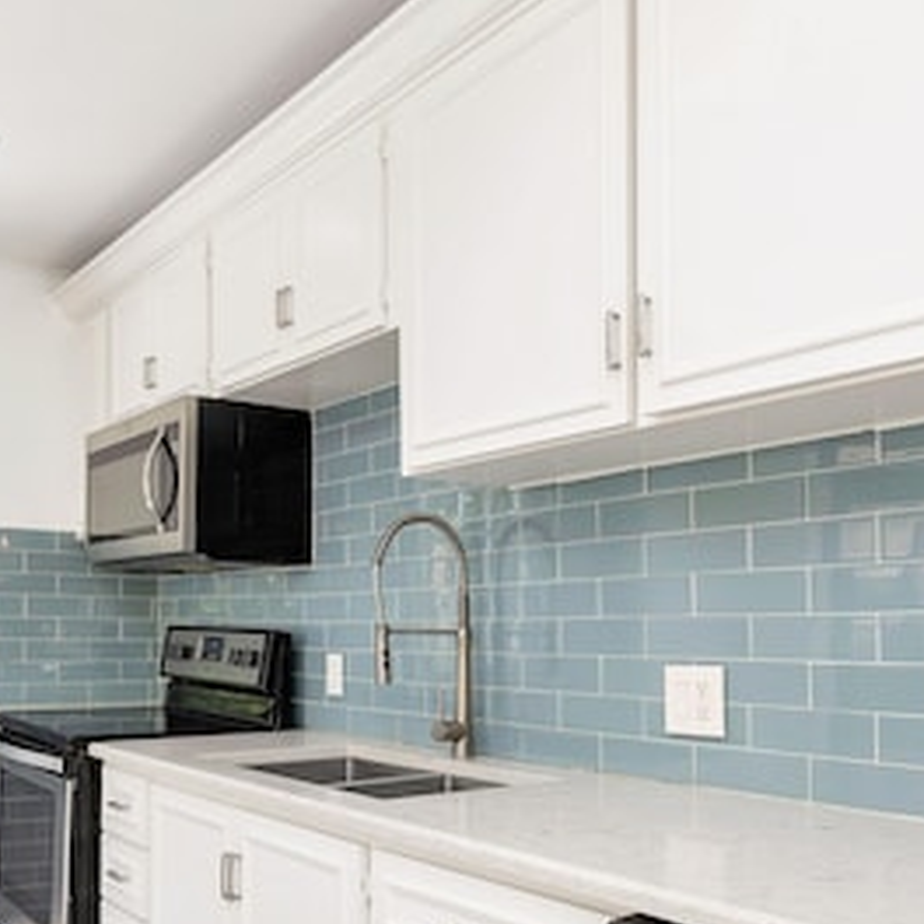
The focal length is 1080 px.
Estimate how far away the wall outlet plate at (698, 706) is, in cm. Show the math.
Endpoints: (694, 662), (694, 739)
True span ~ 13.6 cm
Apparent span = 739 - 662 = 77 px
Distance from the camera = focal length * true span / apparent span = 1080 * 13.6 / 77 = 190.8 cm
